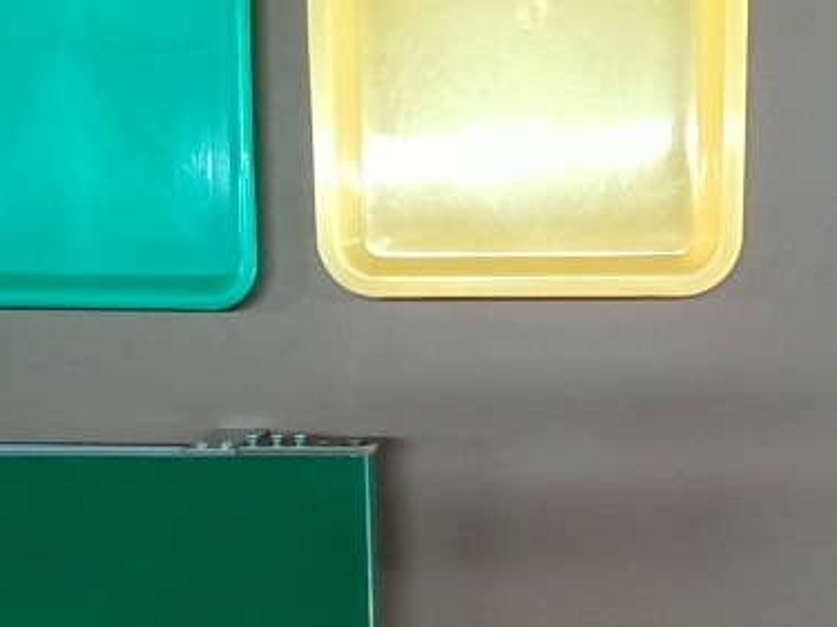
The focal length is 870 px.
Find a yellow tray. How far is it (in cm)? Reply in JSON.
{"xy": [532, 1], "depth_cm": 53.9}
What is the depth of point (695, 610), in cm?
59.7
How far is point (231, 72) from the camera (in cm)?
53.7
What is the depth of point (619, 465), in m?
0.58
